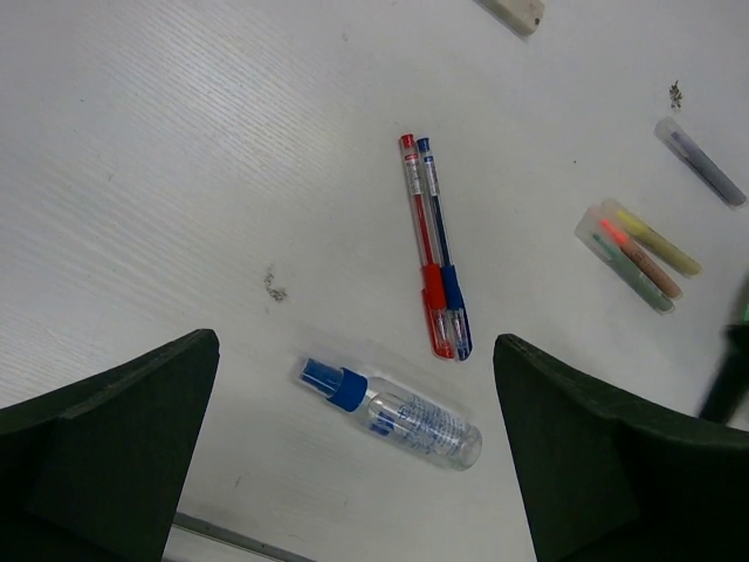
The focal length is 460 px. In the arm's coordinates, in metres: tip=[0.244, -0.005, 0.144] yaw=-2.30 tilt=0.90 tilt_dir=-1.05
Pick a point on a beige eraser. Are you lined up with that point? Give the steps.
Beige eraser: pixel (527, 22)
Spot straight below the gripper: (278, 306)
Gap right in the image ≈ 0.164 m
Gap up in the image ≈ 0.188 m
Image right, in the arm's axes = (cos(yaw), sin(yaw)) = (cos(-2.30), sin(-2.30)) = (-0.666, -0.746)
Image up, in the arm's axes = (-sin(yaw), cos(yaw)) = (0.746, -0.666)
Move = gap right × image right + gap up × image up = 0.164 × (-0.666, -0.746) + 0.188 × (0.746, -0.666) = (0.031, -0.248) m
Goal = tip + move = (0.244, -0.005) + (0.031, -0.248) = (0.275, -0.253) m
Length of the move = √(0.031² + (-0.248)²) = 0.250 m
Lined up (within 0.02 m)? 0.250 ≥ 0.02, so no
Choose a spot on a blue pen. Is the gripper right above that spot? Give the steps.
Blue pen: pixel (457, 307)
Spot straight below the gripper: (278, 306)
Gap right in the image ≈ 0.117 m
Gap up in the image ≈ -0.003 m
Image right, in the arm's axes = (cos(yaw), sin(yaw)) = (cos(-2.30), sin(-2.30)) = (-0.666, -0.746)
Image up, in the arm's axes = (-sin(yaw), cos(yaw)) = (0.746, -0.666)
Move = gap right × image right + gap up × image up = 0.117 × (-0.666, -0.746) + (-0.003) × (0.746, -0.666) = (-0.080, -0.085) m
Goal = tip + move = (0.244, -0.005) + (-0.080, -0.085) = (0.164, -0.090) m
Length of the move = √((-0.080)² + (-0.085)²) = 0.117 m
Lined up (within 0.02 m)? 0.117 ≥ 0.02, so no
